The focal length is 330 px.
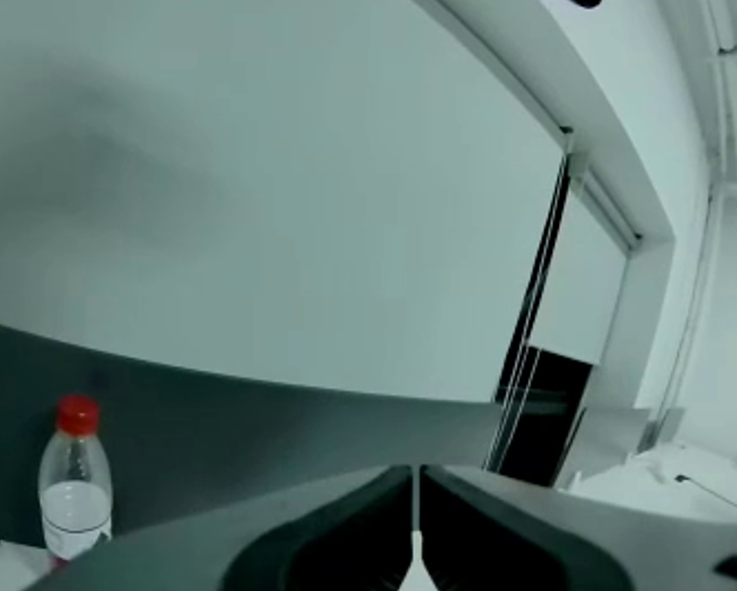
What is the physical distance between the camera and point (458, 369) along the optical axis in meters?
0.716

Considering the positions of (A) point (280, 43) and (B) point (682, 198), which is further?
(B) point (682, 198)

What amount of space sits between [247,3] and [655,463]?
1.959 m

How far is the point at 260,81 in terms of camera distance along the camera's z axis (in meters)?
0.425

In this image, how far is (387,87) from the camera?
517 millimetres

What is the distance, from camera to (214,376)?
0.299m

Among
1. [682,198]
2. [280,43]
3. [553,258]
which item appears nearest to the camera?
[280,43]

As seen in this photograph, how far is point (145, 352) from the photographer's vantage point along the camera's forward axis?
417mm

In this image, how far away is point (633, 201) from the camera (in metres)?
0.988

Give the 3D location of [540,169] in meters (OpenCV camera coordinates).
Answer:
(0.431, -0.322, 0.750)

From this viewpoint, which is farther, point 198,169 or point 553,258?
point 553,258

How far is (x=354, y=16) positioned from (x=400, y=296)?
19.42 inches

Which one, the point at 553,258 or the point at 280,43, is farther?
the point at 553,258

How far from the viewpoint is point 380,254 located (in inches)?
22.44

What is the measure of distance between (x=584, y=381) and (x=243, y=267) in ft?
4.815

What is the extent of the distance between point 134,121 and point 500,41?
0.710 metres

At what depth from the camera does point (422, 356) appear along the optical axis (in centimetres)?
65.7

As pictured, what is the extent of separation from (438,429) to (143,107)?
0.586 metres

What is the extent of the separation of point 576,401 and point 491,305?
3.211 ft

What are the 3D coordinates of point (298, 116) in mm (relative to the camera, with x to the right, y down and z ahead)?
(-107, -264, 461)

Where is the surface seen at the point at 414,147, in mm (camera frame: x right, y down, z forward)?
(78, -265, 564)

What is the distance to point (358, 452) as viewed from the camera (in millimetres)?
388

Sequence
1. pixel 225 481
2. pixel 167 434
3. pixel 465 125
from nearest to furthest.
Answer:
pixel 167 434
pixel 225 481
pixel 465 125
